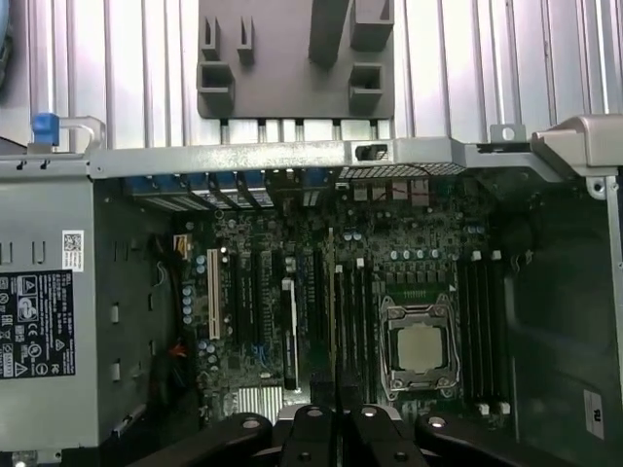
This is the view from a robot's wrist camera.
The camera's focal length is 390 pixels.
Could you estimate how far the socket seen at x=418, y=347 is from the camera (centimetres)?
The socket seen at x=418, y=347 sits about 37.6 centimetres away.
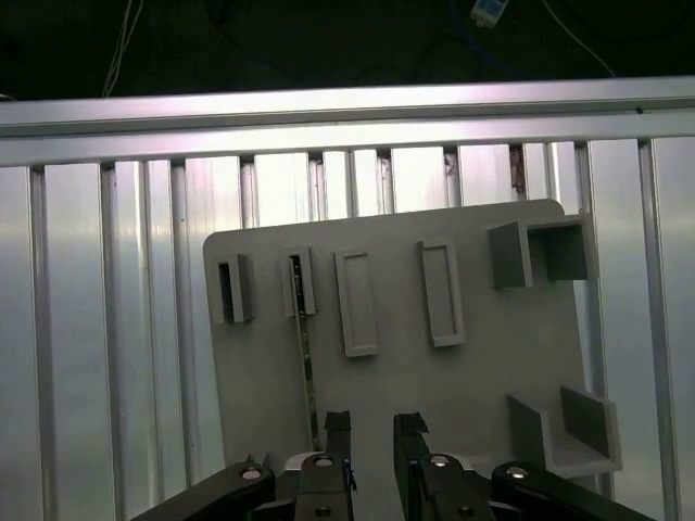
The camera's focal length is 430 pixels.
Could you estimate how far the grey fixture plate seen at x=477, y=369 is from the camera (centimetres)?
The grey fixture plate seen at x=477, y=369 sits about 24.1 centimetres away.
